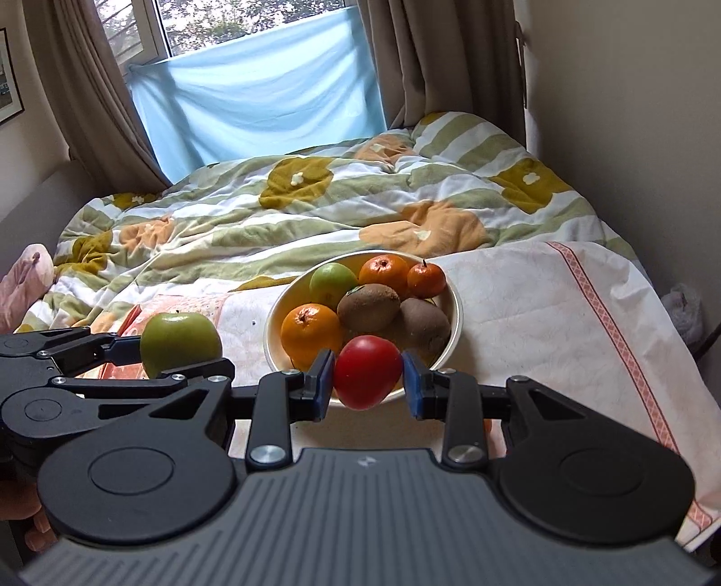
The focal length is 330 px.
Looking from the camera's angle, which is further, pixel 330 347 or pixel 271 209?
pixel 271 209

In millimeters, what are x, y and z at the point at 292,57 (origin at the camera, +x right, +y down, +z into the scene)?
(-318, -969, 1228)

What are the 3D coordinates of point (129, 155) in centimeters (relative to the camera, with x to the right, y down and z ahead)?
(-111.4, -57.5, 122.9)

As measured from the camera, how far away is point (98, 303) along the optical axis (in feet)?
2.629

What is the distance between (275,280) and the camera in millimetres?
730

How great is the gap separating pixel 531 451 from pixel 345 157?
1.190 metres

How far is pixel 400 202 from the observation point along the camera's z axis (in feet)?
2.765

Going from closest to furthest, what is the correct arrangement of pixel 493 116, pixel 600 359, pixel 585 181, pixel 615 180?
1. pixel 600 359
2. pixel 615 180
3. pixel 585 181
4. pixel 493 116

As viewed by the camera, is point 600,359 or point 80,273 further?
point 80,273

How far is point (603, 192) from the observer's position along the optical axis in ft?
2.812

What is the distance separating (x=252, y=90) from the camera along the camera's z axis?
4.280 ft

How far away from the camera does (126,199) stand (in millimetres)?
1247

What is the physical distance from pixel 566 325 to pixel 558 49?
107.9cm

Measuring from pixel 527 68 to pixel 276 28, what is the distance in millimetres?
1075

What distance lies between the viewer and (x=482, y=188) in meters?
0.804

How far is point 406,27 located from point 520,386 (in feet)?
4.115

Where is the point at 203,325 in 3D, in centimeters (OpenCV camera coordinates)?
(-9.6, 2.9, 18.3)

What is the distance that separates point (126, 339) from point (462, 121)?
113.5 cm

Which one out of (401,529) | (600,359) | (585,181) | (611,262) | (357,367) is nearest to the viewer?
(401,529)

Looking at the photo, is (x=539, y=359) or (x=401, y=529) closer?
(x=401, y=529)

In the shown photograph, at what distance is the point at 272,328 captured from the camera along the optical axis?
338 mm

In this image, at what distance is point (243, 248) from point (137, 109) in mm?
1144

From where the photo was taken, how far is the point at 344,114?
55.75 inches
